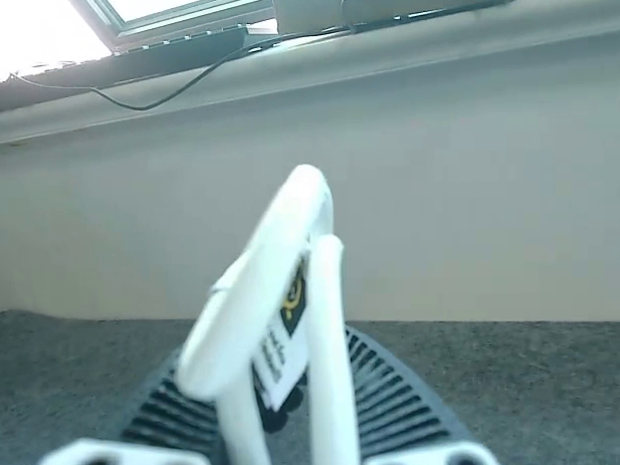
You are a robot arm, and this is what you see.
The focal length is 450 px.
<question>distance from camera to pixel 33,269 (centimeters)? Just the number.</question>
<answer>52.9</answer>
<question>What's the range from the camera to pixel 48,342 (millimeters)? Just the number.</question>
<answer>511</answer>
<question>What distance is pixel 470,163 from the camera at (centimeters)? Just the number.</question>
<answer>37.7</answer>
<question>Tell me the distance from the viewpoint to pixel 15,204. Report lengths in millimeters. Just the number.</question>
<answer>484</answer>
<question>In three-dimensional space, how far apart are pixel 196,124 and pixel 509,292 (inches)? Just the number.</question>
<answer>13.0</answer>
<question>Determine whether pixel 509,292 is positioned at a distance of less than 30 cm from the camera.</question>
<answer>no</answer>
